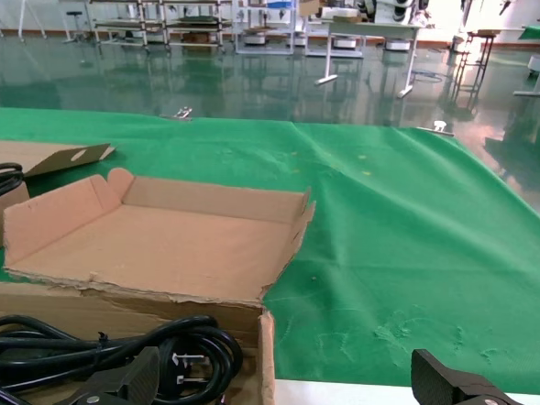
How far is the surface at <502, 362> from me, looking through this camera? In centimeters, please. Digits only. 26.7
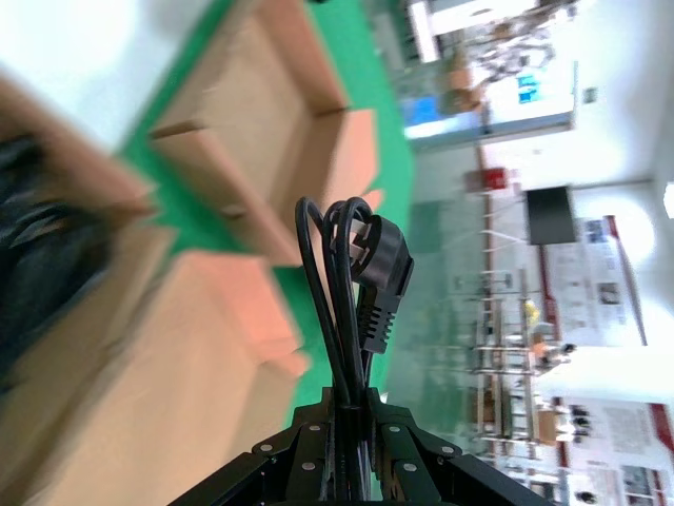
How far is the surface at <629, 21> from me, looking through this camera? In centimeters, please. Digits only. 369.6
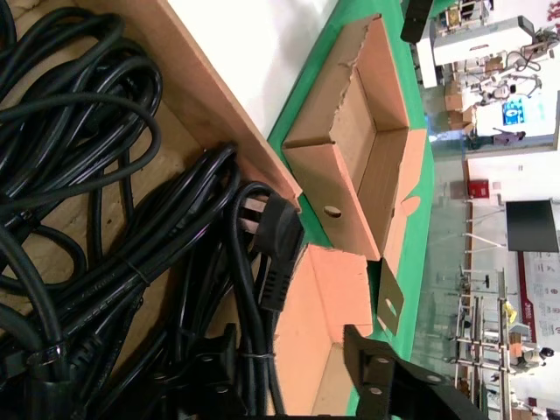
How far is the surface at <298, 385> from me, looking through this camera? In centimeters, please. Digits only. 29.6
